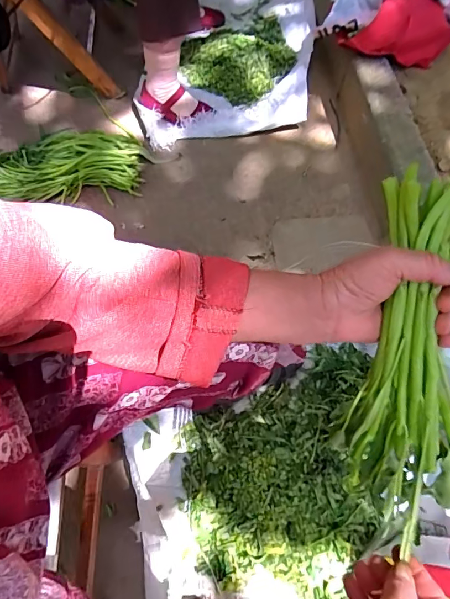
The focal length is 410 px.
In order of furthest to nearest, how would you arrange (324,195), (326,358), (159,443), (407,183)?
1. (324,195)
2. (326,358)
3. (159,443)
4. (407,183)

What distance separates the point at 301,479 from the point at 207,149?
0.747 m

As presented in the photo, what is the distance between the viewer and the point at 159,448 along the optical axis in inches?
28.87

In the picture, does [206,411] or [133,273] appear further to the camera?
[206,411]

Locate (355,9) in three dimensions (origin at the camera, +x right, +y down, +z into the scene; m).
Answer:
(0.312, -0.698, 0.958)

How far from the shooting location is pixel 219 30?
1.099m

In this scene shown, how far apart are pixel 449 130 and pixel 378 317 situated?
859 millimetres

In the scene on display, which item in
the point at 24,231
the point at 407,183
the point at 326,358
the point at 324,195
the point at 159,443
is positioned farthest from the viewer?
the point at 324,195

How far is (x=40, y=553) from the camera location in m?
0.311

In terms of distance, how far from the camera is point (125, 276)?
0.325 m

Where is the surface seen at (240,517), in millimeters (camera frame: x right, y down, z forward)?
(24, 358, 704)

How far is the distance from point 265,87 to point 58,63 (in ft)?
1.719

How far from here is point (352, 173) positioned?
1004 millimetres

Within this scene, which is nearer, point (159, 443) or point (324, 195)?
point (159, 443)

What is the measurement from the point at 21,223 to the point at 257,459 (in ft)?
1.995

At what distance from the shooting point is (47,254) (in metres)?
0.278

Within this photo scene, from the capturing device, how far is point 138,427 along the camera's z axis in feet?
2.310

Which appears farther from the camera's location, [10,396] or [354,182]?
[354,182]

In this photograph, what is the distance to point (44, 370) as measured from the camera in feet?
1.216

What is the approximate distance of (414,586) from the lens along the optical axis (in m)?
0.316

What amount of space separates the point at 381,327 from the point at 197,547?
0.537 metres

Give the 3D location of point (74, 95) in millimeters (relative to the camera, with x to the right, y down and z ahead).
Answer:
(-396, -539, 1030)

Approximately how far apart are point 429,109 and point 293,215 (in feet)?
1.348
